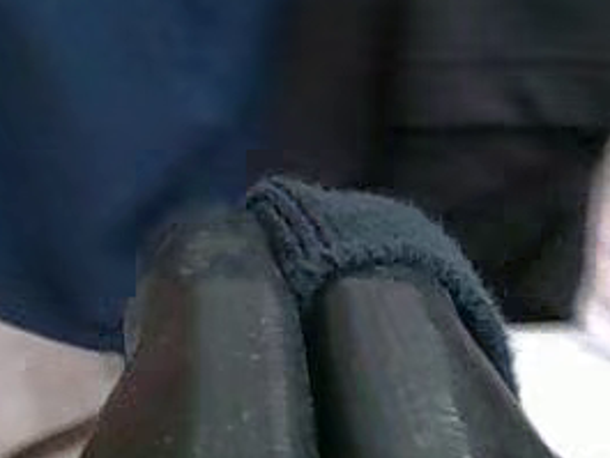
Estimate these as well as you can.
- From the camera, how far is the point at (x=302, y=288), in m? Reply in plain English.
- The point at (x=302, y=288) has a depth from the camera of 0.077 m.
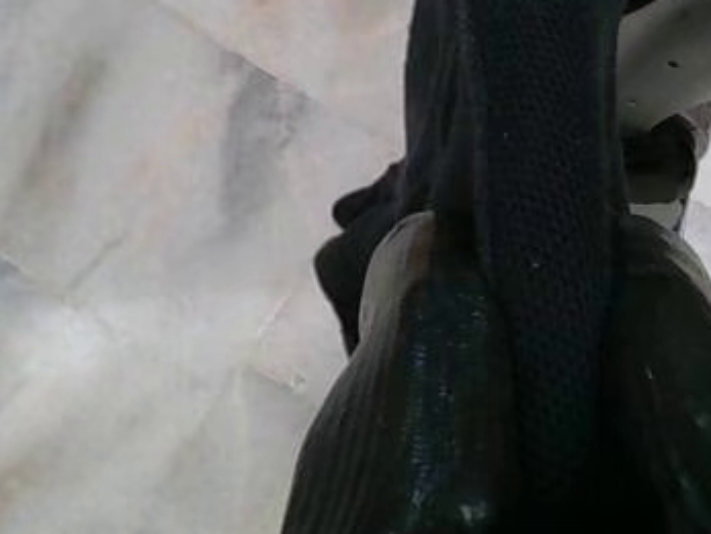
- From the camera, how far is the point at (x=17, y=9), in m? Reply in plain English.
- The point at (x=17, y=9) has a depth from the camera of 0.979 m.
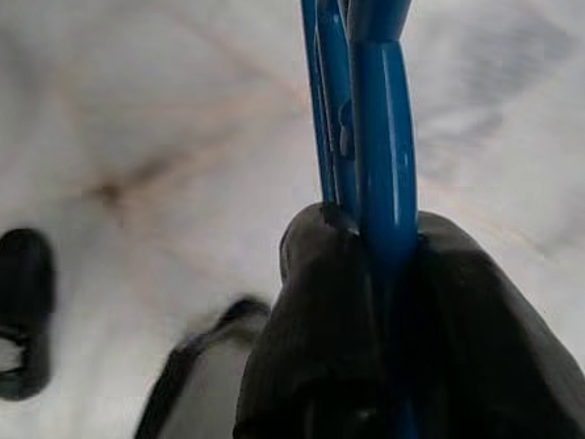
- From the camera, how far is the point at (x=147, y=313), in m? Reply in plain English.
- The point at (x=147, y=313) has a depth from the camera of 0.619 m.
